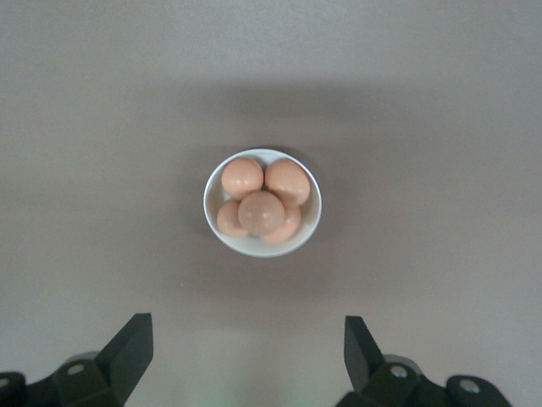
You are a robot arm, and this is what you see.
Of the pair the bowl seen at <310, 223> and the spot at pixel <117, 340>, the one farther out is the bowl seen at <310, 223>.
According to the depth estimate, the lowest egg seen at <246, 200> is 30 centimetres from the camera.
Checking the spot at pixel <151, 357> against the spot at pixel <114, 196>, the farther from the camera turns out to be the spot at pixel <114, 196>.
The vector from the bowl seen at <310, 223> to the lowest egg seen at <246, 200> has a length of 8 centimetres.
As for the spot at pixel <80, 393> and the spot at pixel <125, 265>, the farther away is the spot at pixel <125, 265>.
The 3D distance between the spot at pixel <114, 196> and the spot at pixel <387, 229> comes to 32 centimetres.
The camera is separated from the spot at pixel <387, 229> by 39 centimetres.
